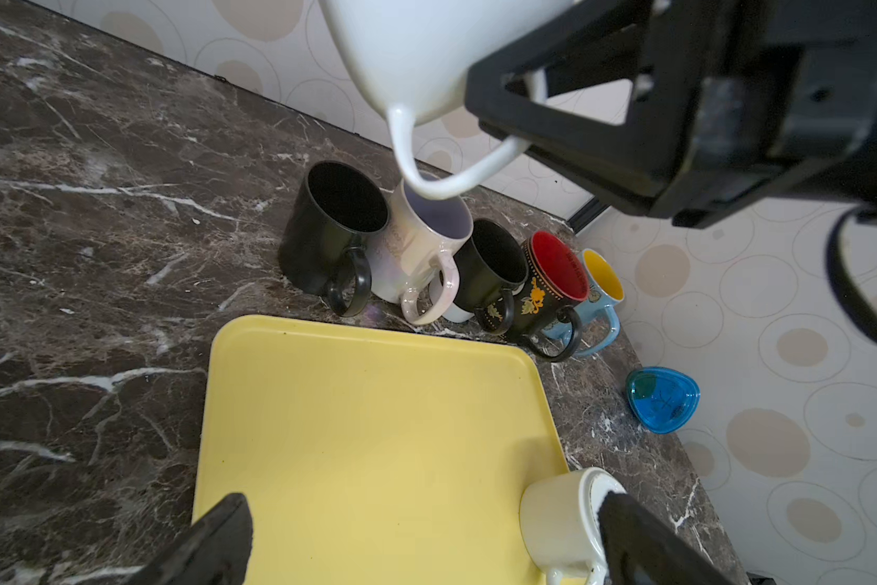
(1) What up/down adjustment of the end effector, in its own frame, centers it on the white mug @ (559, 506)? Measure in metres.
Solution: The up/down move of the end effector in its own frame that lines it up with the white mug @ (559, 506) is 0.21 metres down.
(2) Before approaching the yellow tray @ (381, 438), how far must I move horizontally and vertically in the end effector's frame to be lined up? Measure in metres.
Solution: The sideways and vertical offset from the gripper's axis to the yellow tray @ (381, 438) is 0.04 metres left and 0.15 metres down.
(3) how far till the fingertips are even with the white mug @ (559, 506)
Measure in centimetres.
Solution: The fingertips would come level with the white mug @ (559, 506) after a forward move of 16 centimetres.
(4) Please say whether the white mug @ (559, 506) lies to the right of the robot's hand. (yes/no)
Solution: yes
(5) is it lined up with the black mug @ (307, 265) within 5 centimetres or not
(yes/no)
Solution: no
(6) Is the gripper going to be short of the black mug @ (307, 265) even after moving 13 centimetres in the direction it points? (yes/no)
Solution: yes
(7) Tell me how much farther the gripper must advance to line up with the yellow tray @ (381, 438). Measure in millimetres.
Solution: The forward distance from the fingertips along the approach axis to the yellow tray @ (381, 438) is 182 millimetres.
